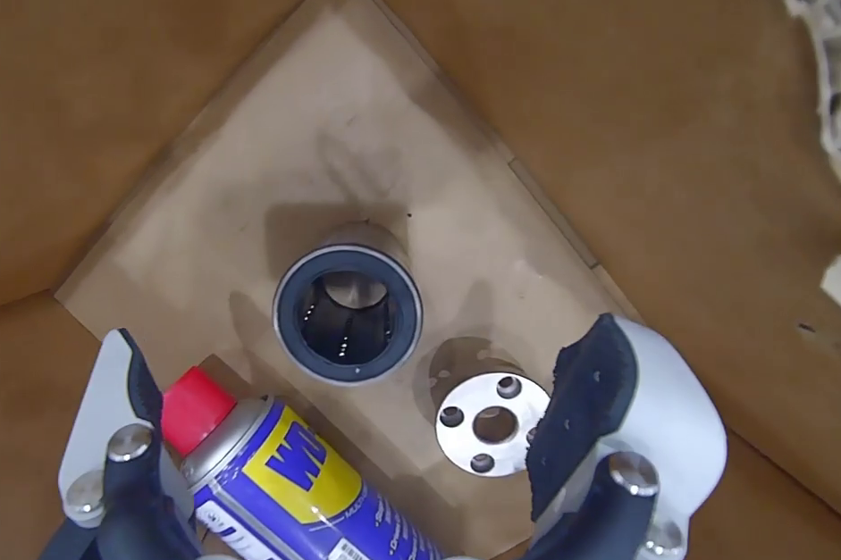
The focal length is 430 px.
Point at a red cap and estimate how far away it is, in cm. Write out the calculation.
Location: (196, 404)
Endpoints: (168, 388), (211, 431)
Size in the image = sqrt((211 - 168)^2 + (431 - 388)^2) = 61 px
True size ≈ 2.7 cm
Depth = focal length * true size / size in the image = 430 * 2.7 / 61 = 19.0 cm
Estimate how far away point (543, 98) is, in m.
0.121
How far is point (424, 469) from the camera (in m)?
0.240
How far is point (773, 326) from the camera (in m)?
0.102
